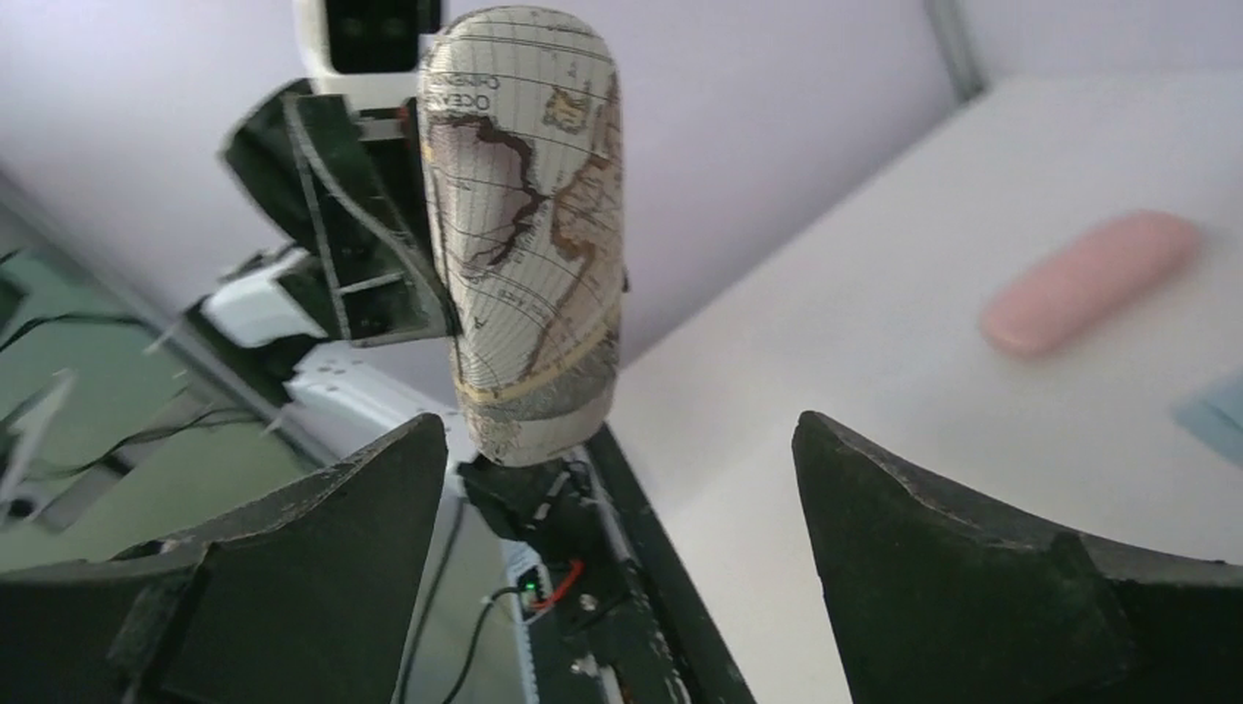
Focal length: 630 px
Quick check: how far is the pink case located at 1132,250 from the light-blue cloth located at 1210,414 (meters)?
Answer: 0.140
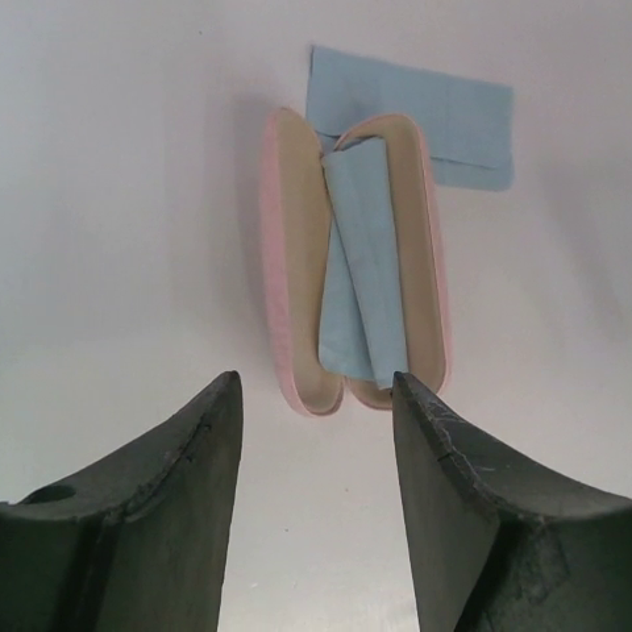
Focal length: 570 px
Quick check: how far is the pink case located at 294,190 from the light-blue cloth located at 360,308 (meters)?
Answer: 0.071
